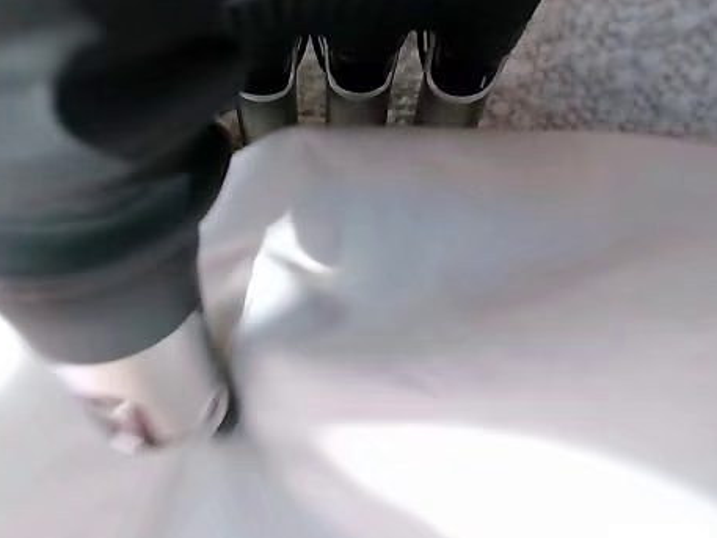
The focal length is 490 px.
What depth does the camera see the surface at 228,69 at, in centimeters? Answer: Roughly 6.4 centimeters from the viewpoint.
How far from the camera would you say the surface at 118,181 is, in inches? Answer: About 2.3 inches.
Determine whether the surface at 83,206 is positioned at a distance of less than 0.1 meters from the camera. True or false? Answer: true
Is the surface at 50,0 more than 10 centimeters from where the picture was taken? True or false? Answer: false
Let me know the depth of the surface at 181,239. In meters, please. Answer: It's about 0.073 meters away.
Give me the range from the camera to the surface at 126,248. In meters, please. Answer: Maybe 0.065 meters.
